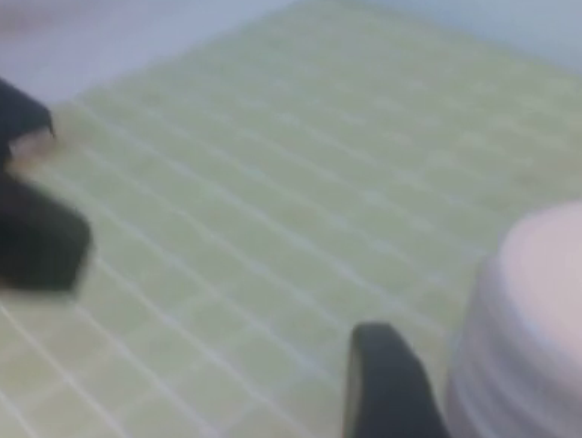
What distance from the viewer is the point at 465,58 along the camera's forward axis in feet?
2.663

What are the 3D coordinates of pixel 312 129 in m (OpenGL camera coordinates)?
(0.017, 0.071, -0.725)

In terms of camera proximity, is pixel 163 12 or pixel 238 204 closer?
pixel 238 204

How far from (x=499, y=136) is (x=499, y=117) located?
0.094ft

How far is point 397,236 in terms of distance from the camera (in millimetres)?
615

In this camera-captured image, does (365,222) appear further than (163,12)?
No

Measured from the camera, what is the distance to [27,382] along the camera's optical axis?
1.677 feet

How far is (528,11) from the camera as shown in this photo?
0.781 meters

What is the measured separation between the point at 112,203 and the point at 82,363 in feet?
0.523

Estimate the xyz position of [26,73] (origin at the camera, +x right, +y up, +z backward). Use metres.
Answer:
(-0.237, 0.131, -0.807)

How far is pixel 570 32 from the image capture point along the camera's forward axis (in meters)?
0.762

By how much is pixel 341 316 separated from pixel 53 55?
43.1 cm

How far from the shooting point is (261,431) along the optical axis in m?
0.485

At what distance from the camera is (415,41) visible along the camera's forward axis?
0.838 metres

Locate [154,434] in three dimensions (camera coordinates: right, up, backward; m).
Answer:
(-0.073, -0.115, -0.485)

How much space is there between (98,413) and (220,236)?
16.8 centimetres

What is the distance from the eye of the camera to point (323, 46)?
0.837 metres

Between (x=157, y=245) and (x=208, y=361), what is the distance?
0.382 ft

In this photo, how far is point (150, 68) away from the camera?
0.820 m

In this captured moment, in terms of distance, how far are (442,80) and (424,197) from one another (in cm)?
16.7
